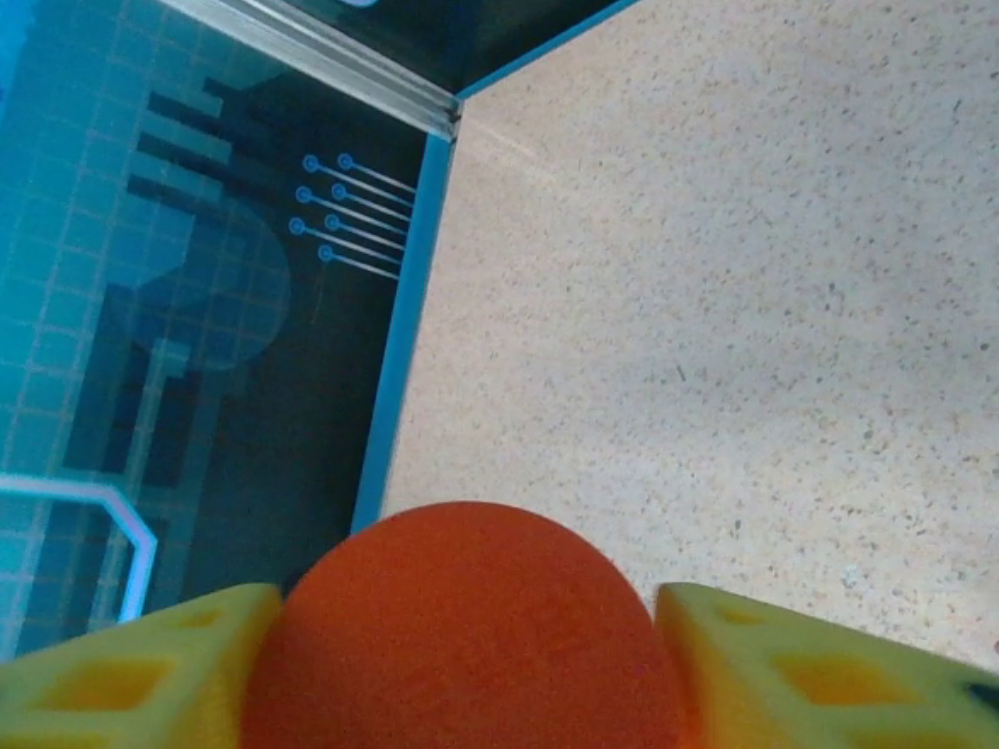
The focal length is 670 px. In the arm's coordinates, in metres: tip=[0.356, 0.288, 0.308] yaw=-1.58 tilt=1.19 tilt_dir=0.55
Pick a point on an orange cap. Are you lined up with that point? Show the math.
Orange cap: pixel (463, 637)
Going straight down, the gripper lands at: (466, 618)
Offset right in the picture ≈ 0.011 m
Offset up in the picture ≈ -0.003 m
Picture right, in the arm's axes = (cos(yaw), sin(yaw)) = (cos(-1.58), sin(-1.58)) = (-0.009, -1.000)
Picture up, in the arm's axes = (-sin(yaw), cos(yaw)) = (1.000, -0.009)
Move = offset right * picture right + offset up * picture up = 0.011 * (-0.009, -1.000) + (-0.003) * (1.000, -0.009) = (-0.003, -0.011) m
Target = tip + move = (0.356, 0.288) + (-0.003, -0.011) = (0.353, 0.277) m
Distance to move = sqrt((-0.003)^2 + (-0.011)^2) = 0.011 m
Lined up (within 0.02 m)? 0.011 < 0.02, so yes
